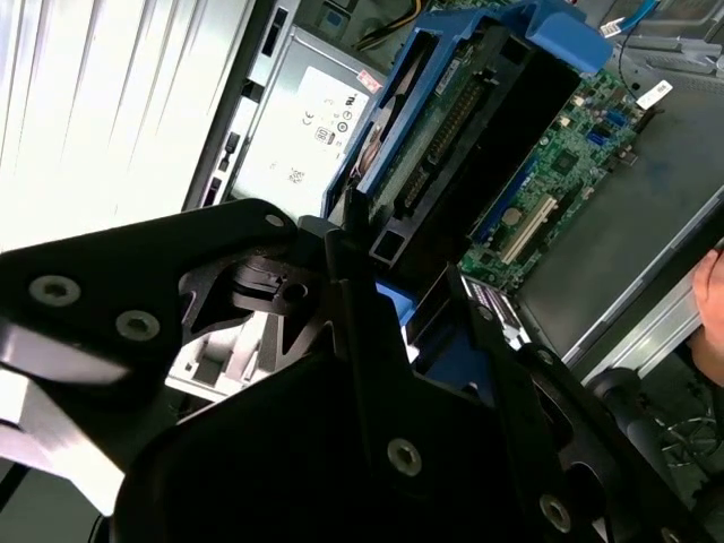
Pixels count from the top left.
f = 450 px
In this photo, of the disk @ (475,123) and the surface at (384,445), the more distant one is the disk @ (475,123).
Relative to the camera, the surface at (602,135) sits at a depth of 44.1cm.
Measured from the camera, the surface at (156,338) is 6.8cm away.
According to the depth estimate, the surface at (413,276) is 14.9cm from the camera.
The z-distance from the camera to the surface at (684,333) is 59.6cm.
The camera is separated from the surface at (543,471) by 7.6cm.
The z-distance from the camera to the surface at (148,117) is 44.1cm.
